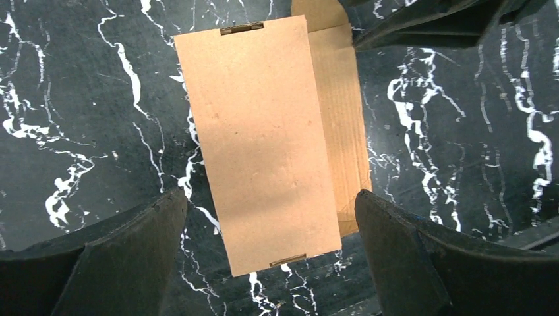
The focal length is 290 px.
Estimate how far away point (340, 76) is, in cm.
24.6
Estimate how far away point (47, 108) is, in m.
0.224
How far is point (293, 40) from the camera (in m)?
0.197
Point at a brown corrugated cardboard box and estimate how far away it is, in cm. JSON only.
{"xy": [282, 151], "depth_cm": 20.9}
